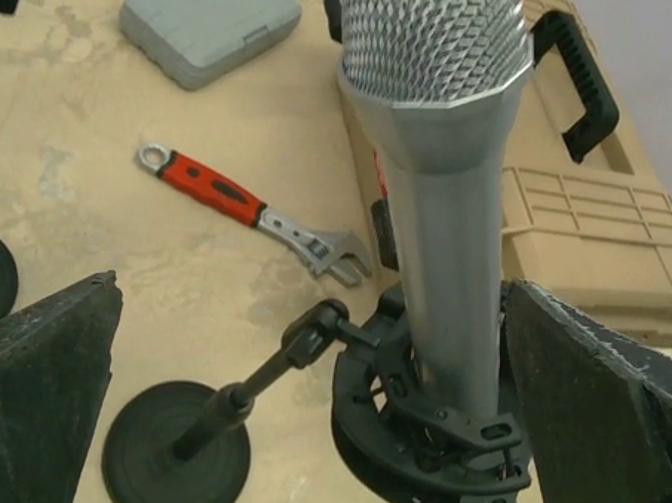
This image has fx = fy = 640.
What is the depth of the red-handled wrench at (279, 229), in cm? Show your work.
Physical span: about 25.0 cm
Endpoints: (141, 164), (370, 272)
Apparent span = sqrt((370 - 141)^2 + (272 - 164)^2) = 253 px
Depth = focal length * physical span / apparent span = 640 * 25.0 / 253 = 63.2 cm
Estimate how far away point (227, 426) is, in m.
0.39
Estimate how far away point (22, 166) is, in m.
0.56
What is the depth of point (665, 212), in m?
0.56
